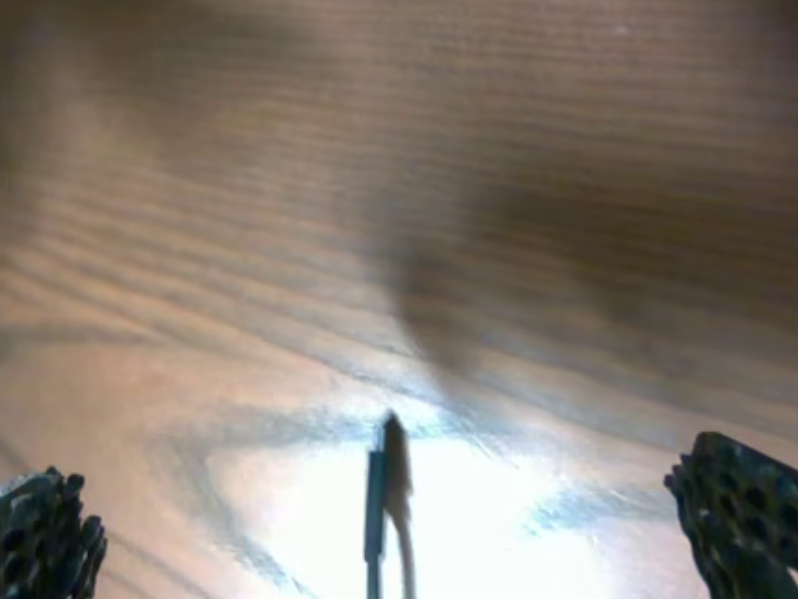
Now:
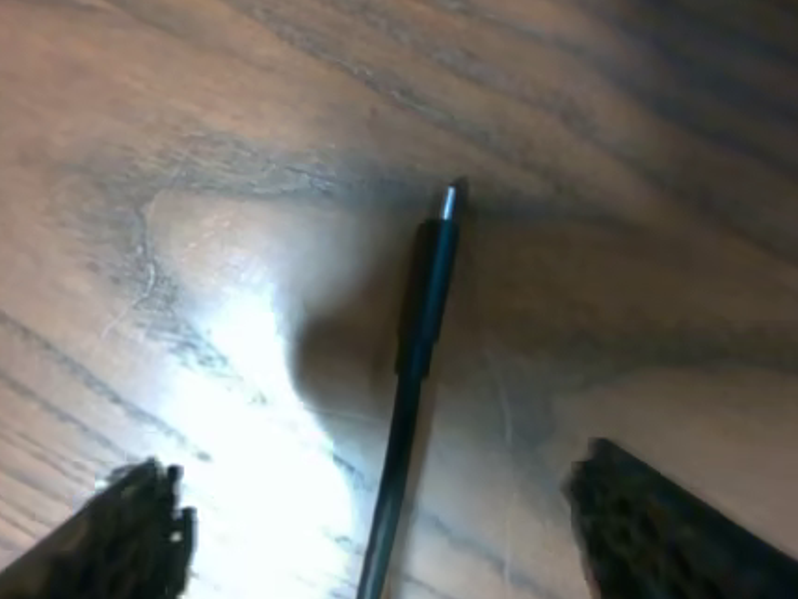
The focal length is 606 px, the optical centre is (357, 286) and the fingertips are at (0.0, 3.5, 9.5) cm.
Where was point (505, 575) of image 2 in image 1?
out of view
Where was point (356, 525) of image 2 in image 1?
out of view
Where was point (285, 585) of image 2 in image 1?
out of view
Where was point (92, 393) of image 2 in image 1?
[190, 596]
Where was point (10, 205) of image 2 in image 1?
[126, 469]
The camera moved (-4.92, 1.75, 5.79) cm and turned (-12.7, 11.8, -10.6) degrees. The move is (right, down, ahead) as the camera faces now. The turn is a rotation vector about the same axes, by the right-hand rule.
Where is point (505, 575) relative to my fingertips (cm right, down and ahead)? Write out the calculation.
Same point in image 1: out of view, so can't triangulate
Depth ≈ 13.0 cm
Right of the camera = (x - centre x) * depth / focal length = (505 - 357) * 13.0 / 606 = 3.2 cm
Down from the camera = (y - centre y) * depth / focal length = (575 - 286) * 13.0 / 606 = 6.2 cm
From the fingertips = (right, down, depth) - fingertips = (3.2, 6.2, 13.0) - (0.0, 3.5, 9.5) = (3.2, 2.7, 3.5) cm
Would the fingertips close on that exact spot? no
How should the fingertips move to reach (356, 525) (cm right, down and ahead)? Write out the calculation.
Same point in image 1: out of view, so can't triangulate
Depth ≈ 13.4 cm
Right of the camera = (x - centre x) * depth / focal length = (356 - 357) * 13.4 / 606 = 0.0 cm
Down from the camera = (y - centre y) * depth / focal length = (525 - 286) * 13.4 / 606 = 5.3 cm
From the fingertips = (right, down, depth) - fingertips = (0.0, 5.3, 13.4) - (0.0, 3.5, 9.5) = (0.0, 1.8, 3.9) cm
Would the fingertips close on that exact spot? no
